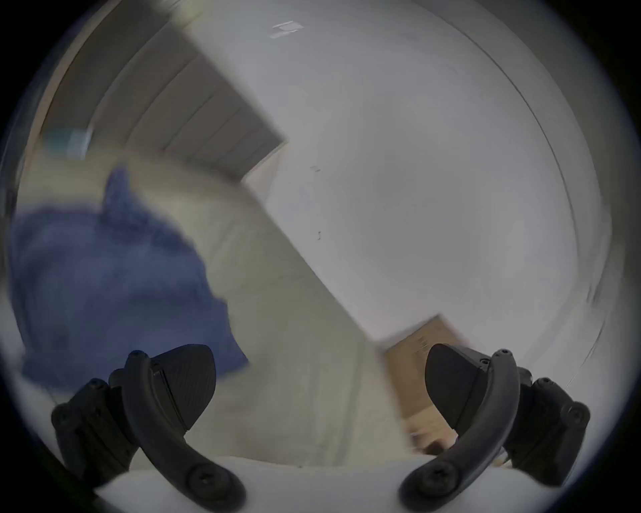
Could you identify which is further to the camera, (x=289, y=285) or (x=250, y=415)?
(x=289, y=285)

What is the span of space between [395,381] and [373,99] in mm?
1761

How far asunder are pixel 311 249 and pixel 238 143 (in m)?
0.712

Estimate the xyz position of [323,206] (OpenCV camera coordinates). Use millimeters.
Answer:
(16, -298, 1087)

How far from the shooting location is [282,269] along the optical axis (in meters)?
0.796

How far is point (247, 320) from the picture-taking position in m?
0.433

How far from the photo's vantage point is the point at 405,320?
1.139 m

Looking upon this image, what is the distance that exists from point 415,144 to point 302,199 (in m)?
0.783

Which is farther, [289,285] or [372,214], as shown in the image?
[372,214]

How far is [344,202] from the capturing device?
1067mm

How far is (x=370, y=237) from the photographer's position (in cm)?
108.1

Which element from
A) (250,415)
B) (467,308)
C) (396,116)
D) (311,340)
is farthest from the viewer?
(467,308)

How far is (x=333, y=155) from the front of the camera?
102.4 cm

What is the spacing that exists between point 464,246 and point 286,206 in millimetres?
1159

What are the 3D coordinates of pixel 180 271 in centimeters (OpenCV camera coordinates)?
(-30.2, 3.0, 33.6)

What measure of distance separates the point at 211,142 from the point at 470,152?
145.8 cm

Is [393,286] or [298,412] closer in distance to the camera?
[298,412]

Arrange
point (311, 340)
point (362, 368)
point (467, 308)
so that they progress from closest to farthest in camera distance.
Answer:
1. point (311, 340)
2. point (362, 368)
3. point (467, 308)

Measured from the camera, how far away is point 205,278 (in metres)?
0.403

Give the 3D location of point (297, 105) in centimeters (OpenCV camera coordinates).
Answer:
(-15.6, -99.9, 98.6)

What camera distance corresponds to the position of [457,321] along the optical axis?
108.2 cm

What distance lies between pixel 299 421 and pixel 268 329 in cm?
25.0

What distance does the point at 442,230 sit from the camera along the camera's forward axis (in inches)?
39.38
